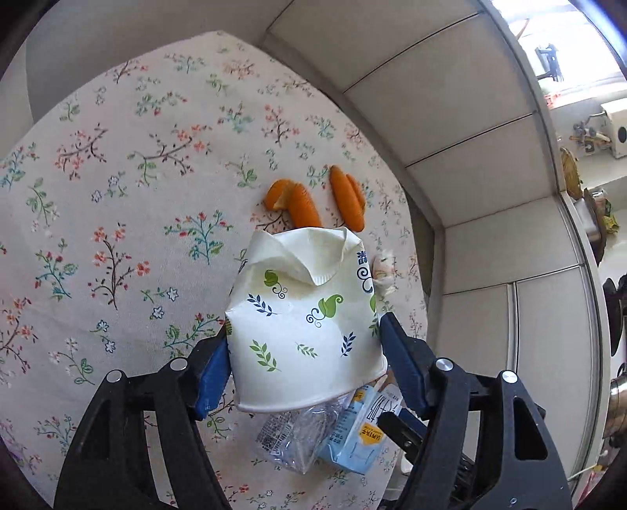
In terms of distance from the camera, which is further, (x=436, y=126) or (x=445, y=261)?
(x=445, y=261)

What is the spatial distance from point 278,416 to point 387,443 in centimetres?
23.7

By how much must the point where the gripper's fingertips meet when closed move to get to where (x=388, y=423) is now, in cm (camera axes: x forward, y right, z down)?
(3.4, 6.4, 10.9)

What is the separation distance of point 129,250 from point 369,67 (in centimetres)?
87.1

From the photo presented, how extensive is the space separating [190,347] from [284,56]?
0.983 m

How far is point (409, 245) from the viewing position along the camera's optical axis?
1.359 feet

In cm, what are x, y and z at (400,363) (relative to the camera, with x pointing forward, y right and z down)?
(8.4, 3.4, 4.2)

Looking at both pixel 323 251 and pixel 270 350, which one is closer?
pixel 270 350

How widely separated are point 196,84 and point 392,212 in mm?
334

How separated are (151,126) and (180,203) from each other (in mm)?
85

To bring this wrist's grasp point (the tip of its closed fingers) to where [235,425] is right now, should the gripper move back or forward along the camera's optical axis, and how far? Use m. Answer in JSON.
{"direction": "forward", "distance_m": 0.028}

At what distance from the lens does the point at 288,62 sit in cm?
70.4

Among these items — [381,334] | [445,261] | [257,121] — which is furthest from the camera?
[445,261]

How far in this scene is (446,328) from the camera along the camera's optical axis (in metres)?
0.800

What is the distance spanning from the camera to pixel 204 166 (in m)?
0.190

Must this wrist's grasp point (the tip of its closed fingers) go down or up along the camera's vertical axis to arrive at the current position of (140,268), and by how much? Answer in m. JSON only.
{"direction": "up", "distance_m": 0.026}

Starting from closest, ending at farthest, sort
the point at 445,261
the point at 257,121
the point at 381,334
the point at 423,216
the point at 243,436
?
1. the point at 381,334
2. the point at 243,436
3. the point at 257,121
4. the point at 445,261
5. the point at 423,216

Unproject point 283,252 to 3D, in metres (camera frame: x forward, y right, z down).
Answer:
(0.107, -0.013, -0.002)

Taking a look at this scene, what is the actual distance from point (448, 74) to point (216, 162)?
2.670ft

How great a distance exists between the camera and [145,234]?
0.150 meters

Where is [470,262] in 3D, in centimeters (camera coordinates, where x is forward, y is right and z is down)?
(87.6, 66.9, 2.6)

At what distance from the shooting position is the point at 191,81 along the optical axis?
187 millimetres

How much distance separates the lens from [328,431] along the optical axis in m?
0.190

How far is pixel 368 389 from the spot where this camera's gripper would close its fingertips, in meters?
0.142

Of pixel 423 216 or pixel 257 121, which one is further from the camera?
pixel 423 216

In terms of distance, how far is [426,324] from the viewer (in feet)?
1.310

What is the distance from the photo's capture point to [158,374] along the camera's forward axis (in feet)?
0.208
